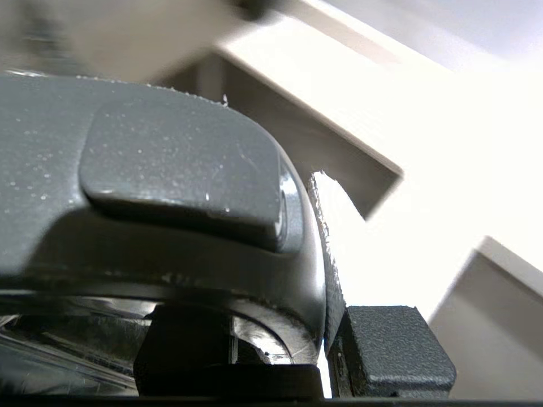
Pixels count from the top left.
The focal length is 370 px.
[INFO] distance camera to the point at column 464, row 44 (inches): 28
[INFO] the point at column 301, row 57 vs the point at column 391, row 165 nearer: point at column 391, row 165
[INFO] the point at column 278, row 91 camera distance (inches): 24
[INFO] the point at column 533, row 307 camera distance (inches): 21
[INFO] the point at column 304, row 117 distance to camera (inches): 23
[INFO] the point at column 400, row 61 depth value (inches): 24
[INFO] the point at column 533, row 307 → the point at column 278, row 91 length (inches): 19
